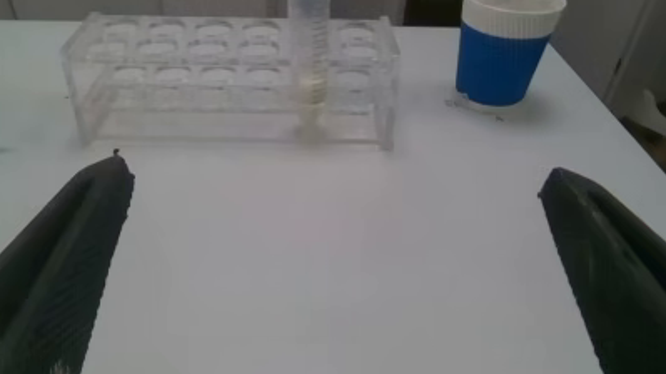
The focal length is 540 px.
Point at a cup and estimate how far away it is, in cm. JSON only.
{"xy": [513, 9], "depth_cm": 43.3}
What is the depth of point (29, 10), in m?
1.40
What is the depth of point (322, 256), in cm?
32.6
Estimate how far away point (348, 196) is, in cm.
37.1
